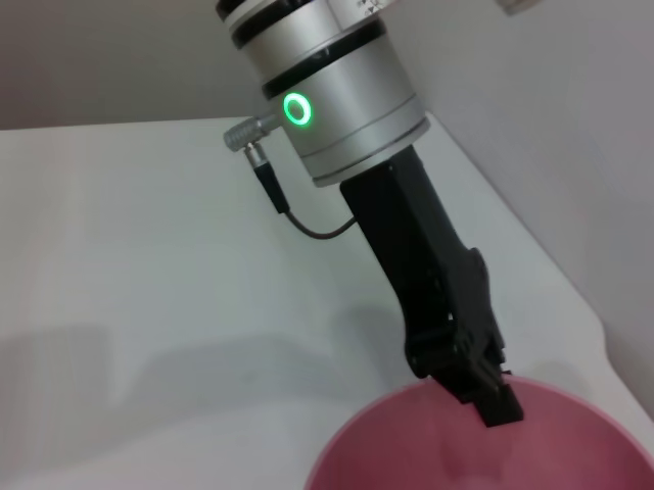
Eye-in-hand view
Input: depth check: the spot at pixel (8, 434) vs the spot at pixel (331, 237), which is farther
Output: The spot at pixel (331, 237)
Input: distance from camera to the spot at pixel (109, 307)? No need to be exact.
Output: 49 cm
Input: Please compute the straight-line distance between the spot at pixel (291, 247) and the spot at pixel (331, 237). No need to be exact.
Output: 4 cm
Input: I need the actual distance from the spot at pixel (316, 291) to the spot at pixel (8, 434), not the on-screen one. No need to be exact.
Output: 25 cm
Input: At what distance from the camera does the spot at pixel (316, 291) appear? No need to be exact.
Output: 53 cm
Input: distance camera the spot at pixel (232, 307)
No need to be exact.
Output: 51 cm
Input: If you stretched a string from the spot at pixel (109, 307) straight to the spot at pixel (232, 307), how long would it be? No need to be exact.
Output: 10 cm
